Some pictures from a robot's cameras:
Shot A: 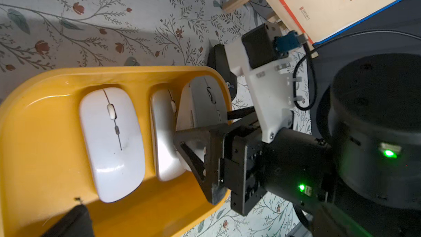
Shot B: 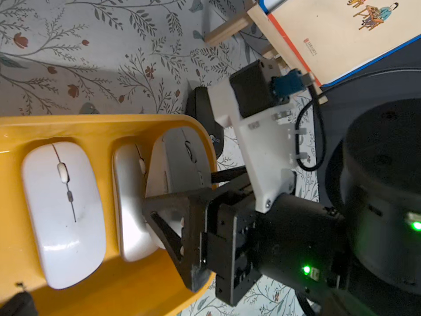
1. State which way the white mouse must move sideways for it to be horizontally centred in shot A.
Right.
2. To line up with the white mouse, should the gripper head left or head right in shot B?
Left.
